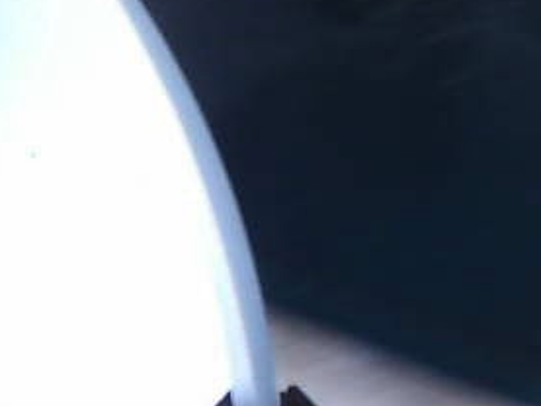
- Assess if the point at [438, 250] is at a larger distance from the camera than the point at [65, 360].
- yes
- What distance separates the point at [418, 246] from the camera? Report lengths in centimetres.
- From where the picture was taken, the point at [418, 246] is about 21.2 centimetres away.
- how far is the point at [245, 248] from the point at [65, 360] in real life
Report lengths in centimetres.
- The distance of the point at [65, 360] from the point at [245, 248] is about 6.1 centimetres.
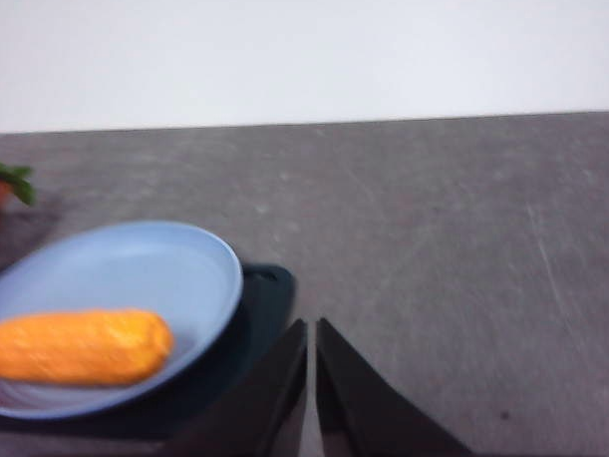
- Assess if the point at [520, 239] is at a larger distance from the camera than the point at [276, 63].
- no
- What distance separates the point at [310, 204] from the camera? Report lengths in centimetres.
- From where the picture was taken, the point at [310, 204] is about 50.0 centimetres away.
- how far is the point at [310, 204] from the point at [548, 106] in real life
Report lengths in centimetres.
- The distance of the point at [548, 106] from the point at [310, 204] is about 44.0 centimetres.
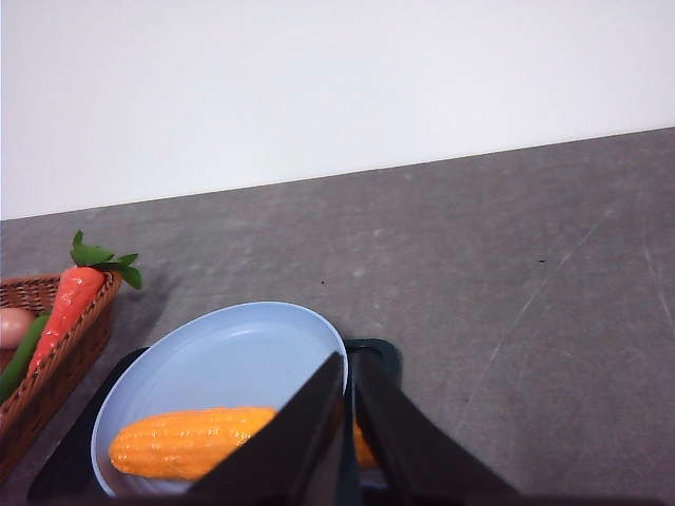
- Assess if the point at [519, 481] is at a larger distance from the camera than the point at [6, 146].
- no
- What distance separates the point at [61, 67] from the camera? Report lengths in centimetres.
- From where the picture was taken, the point at [61, 67] is about 71.5 centimetres away.
- how far is the point at [261, 328] from the point at [53, 127] in real life
Report lengths in centimetres.
- The distance of the point at [53, 127] from the point at [261, 328] is about 57.8 centimetres.
